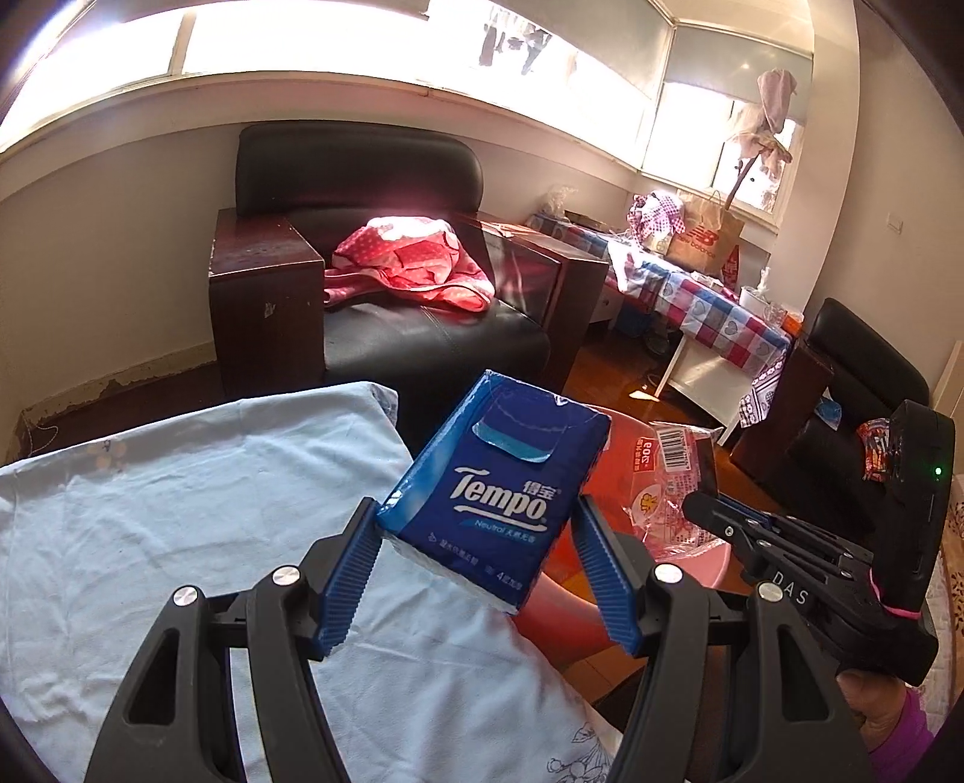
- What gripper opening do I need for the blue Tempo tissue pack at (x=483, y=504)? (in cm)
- 5.1 cm or so.
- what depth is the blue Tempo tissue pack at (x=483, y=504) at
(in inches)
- Close to 4.3 in.
